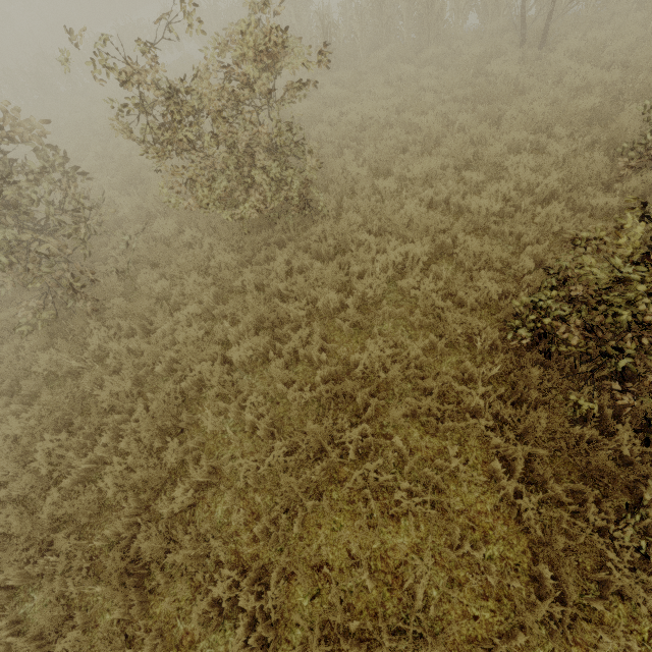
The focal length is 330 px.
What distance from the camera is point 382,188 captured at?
7.31 metres

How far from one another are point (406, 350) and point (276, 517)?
2.94m

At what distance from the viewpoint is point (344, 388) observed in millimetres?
4785

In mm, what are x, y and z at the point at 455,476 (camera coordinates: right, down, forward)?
(1695, 1961, 4254)

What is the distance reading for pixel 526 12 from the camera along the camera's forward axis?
9.35 metres

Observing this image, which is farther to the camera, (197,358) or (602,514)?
(197,358)

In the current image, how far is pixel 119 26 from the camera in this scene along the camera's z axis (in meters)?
17.4

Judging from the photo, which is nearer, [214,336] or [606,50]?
[214,336]

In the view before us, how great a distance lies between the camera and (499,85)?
8.90m

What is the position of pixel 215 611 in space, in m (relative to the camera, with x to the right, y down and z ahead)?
(-1.28, 3.31, 3.78)

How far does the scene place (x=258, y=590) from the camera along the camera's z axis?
3693 millimetres

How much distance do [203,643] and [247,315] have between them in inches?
177

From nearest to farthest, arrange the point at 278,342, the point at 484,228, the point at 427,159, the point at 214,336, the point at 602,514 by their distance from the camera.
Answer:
1. the point at 602,514
2. the point at 278,342
3. the point at 214,336
4. the point at 484,228
5. the point at 427,159

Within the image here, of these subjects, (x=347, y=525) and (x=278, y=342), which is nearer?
(x=347, y=525)

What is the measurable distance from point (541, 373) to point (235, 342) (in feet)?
15.8

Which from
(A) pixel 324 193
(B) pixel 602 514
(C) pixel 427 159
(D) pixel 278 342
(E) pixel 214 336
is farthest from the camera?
(A) pixel 324 193

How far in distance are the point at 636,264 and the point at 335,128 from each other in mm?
7953

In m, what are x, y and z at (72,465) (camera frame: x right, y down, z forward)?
(-3.82, 2.10, 4.92)

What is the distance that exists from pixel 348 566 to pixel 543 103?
993 centimetres

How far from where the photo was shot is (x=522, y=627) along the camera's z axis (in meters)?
3.38

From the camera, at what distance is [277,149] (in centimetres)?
641

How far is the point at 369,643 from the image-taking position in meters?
3.53

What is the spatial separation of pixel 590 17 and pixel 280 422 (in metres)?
15.2
